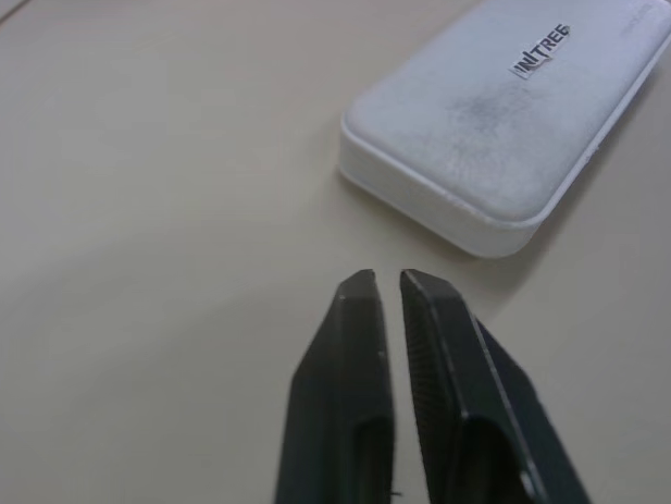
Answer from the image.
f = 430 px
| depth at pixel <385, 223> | 17.0 centimeters |
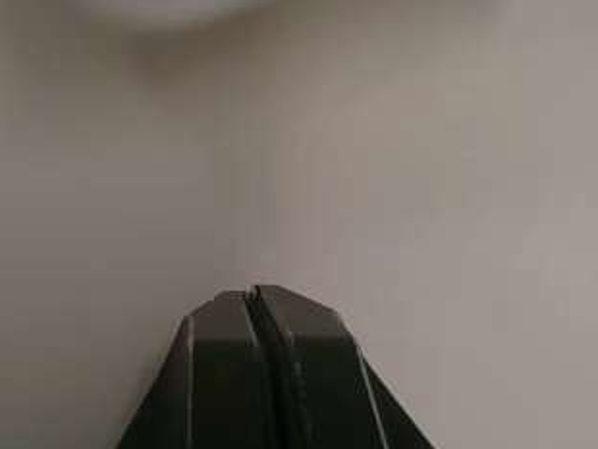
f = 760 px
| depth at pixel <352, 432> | 6.4 centimeters |
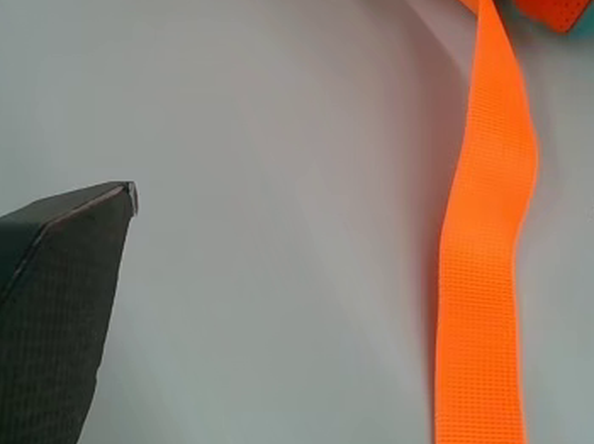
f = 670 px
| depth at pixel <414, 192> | 19.0 centimeters |
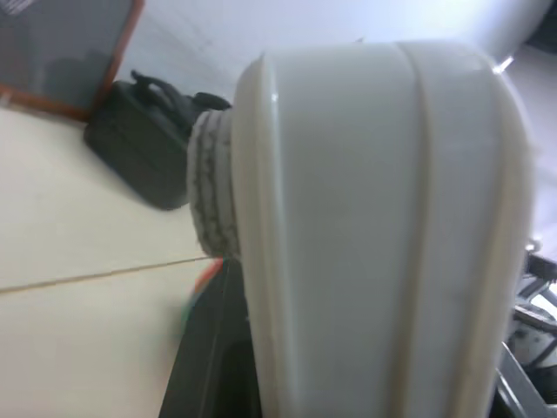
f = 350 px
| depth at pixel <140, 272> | 35.4 centimeters |
